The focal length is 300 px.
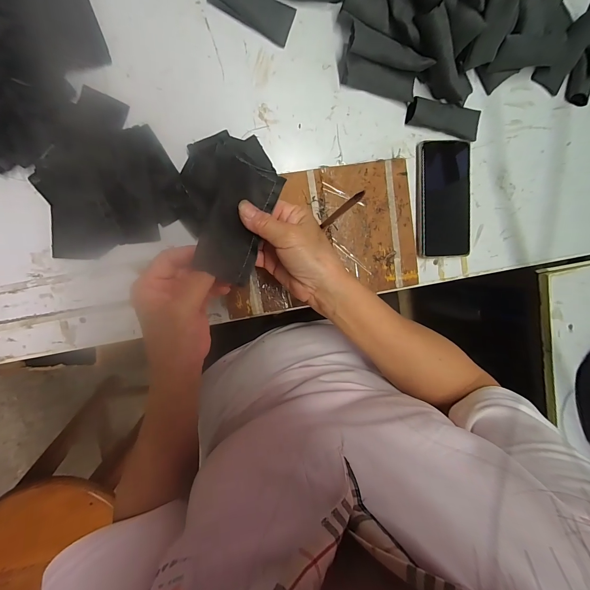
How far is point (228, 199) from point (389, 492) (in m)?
0.259

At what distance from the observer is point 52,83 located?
1.129ft

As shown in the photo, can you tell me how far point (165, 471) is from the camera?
0.287 m

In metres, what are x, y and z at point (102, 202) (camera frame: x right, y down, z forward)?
(-0.236, -0.113, 0.365)

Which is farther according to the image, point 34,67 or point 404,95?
point 404,95

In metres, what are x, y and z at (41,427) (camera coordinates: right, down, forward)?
(-0.965, 0.503, 1.134)

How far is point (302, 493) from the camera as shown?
0.213 metres

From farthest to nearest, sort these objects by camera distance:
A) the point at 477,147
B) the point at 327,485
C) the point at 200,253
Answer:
the point at 477,147 > the point at 200,253 > the point at 327,485

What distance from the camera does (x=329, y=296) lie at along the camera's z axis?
27.1 cm

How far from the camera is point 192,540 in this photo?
211mm

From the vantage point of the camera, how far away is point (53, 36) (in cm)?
33.7

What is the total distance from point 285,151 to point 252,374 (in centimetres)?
29.7

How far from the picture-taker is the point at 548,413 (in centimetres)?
50.2

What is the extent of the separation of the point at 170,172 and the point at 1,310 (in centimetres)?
27.3

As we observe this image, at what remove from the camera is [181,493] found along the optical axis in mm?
290

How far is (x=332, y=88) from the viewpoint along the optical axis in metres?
0.398

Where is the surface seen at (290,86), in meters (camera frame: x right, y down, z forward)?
(-0.006, -0.274, 0.391)

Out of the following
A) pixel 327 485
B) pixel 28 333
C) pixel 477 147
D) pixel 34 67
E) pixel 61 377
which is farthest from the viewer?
pixel 61 377

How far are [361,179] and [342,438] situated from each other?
0.322 metres

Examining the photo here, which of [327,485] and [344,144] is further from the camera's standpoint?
[344,144]

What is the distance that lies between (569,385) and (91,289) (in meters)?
0.729

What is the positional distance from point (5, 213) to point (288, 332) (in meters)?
0.377

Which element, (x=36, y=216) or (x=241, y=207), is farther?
(x=36, y=216)
